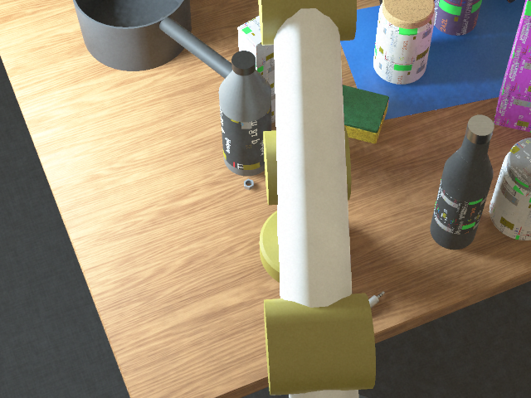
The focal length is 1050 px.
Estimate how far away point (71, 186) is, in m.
1.433
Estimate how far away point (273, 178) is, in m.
1.165
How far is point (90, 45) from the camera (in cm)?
153.5
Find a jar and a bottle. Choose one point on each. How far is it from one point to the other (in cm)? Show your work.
Jar: pixel (403, 39), depth: about 143.7 cm
Bottle: pixel (245, 115), depth: about 132.5 cm
Gap across the image: about 24.4 cm
Depth gap = 143.7 - 132.5 = 11.2 cm
Total distance = sqrt(gap across the image^2 + depth gap^2) = sqrt(24.4^2 + 11.2^2) = 26.8 cm
